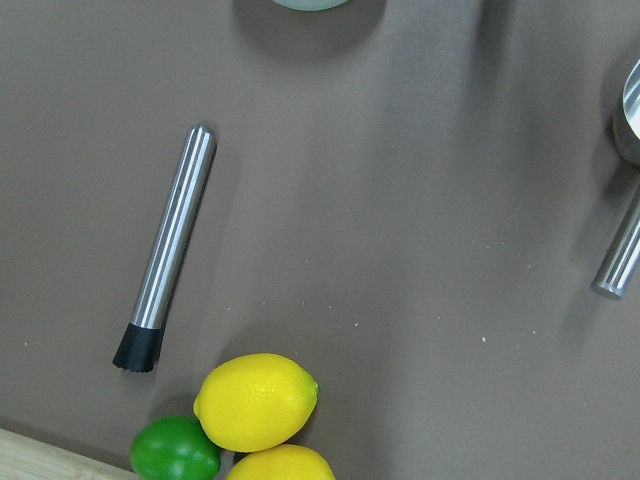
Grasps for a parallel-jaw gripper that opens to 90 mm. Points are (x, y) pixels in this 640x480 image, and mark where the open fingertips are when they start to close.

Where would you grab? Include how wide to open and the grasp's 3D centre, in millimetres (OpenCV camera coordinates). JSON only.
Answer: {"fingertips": [[150, 240], [198, 253]], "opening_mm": 45, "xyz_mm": [-125, 7, 393]}

